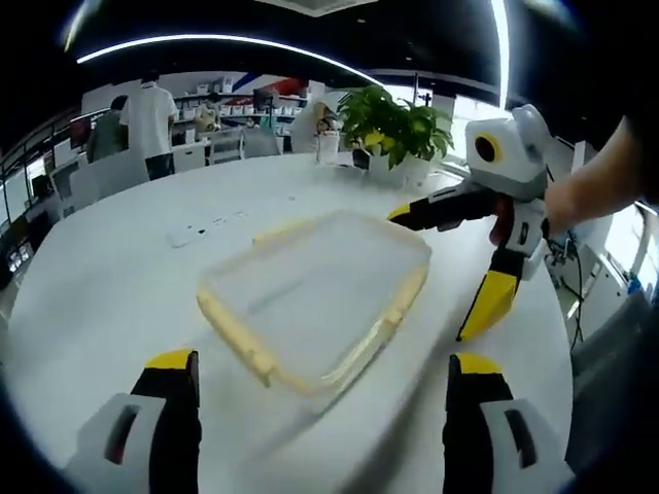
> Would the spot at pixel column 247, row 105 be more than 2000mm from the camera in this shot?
yes
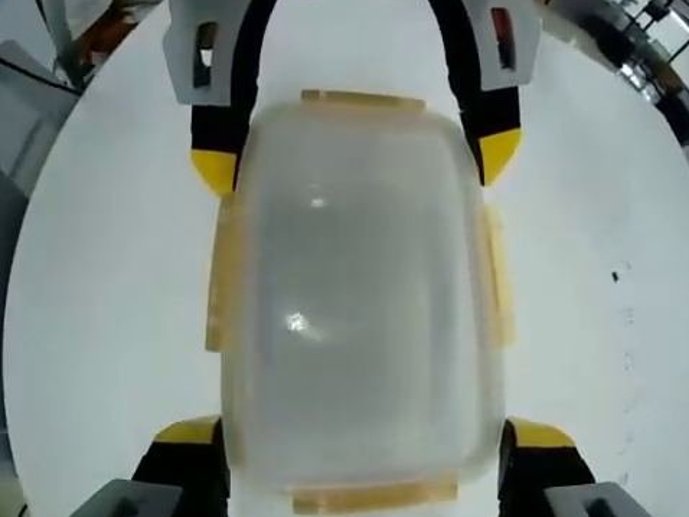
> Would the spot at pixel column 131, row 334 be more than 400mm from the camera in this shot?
no
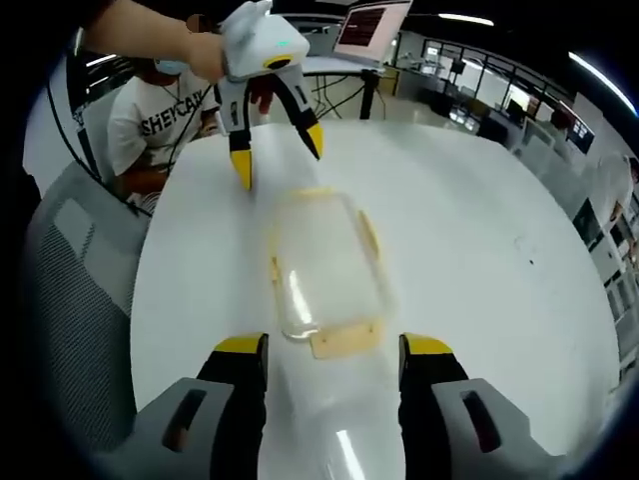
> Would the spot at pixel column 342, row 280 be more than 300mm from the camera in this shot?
no
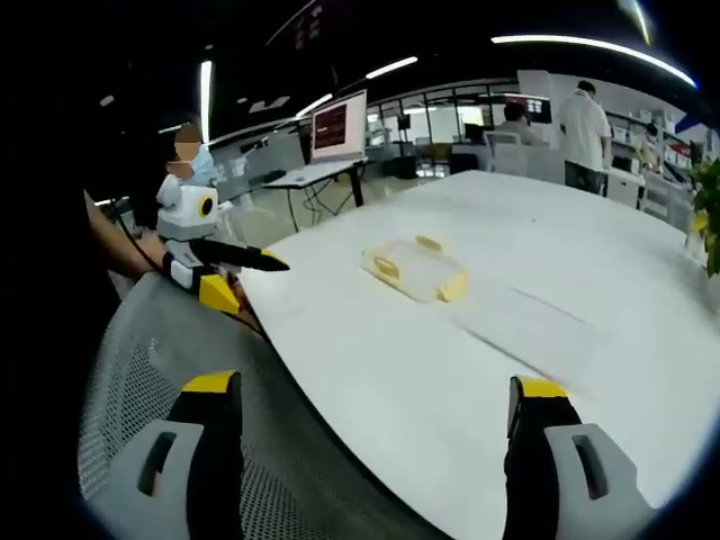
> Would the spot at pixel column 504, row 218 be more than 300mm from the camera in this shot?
yes
